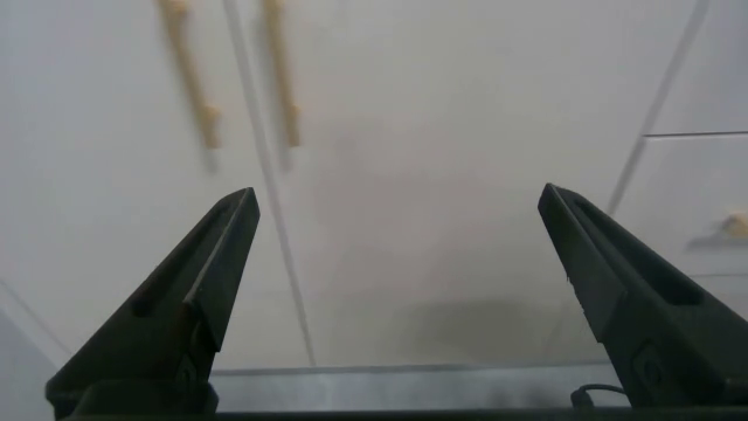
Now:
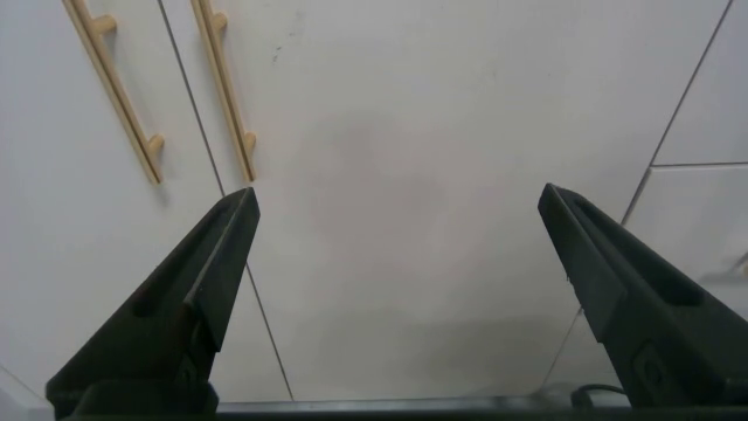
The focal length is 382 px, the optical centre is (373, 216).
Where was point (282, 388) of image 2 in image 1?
[303, 356]
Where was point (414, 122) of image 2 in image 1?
[437, 96]
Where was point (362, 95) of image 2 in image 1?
[394, 71]
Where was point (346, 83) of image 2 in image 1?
[380, 61]
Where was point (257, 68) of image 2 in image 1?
[305, 46]
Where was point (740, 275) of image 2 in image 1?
[726, 238]
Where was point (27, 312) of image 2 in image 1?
[77, 276]
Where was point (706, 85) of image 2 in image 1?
[690, 65]
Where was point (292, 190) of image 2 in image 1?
[327, 158]
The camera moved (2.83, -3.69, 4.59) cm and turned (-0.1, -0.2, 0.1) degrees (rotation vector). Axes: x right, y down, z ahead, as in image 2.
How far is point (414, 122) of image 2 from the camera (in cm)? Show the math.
In image 1: (437, 96)
Lens distortion: small
With the camera's turn undone = (437, 96) rotated by (0.1, 0.2, -0.1) degrees = (438, 95)
Shift in y = 95 - 122 = -27 px
Pixels from centre = 95 - 216 = -121 px
Depth = (focal length × move down - pixels from centre × move ahead) / shift = (382 × (-3.69) - (-121) × 4.59) / (-27) = (-1409.58 - (-555.39)) / (-27) = -854.19 / (-27) = 31.6 cm
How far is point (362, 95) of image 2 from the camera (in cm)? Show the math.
In image 1: (394, 71)
Lens distortion: small
With the camera's turn undone = (394, 71) rotated by (0.1, 0.2, -0.1) degrees = (395, 70)
Shift in x = 395 - 362 = 33 px
Pixels from centre = 395 - 373 = 22 px
Depth = (focal length × move right - pixels from centre × move ahead) / shift = (382 × 2.83 - 22 × 4.59) / 33 = (1081.06 - 100.98) / 33 = 980.08 / 33 = 29.7 cm
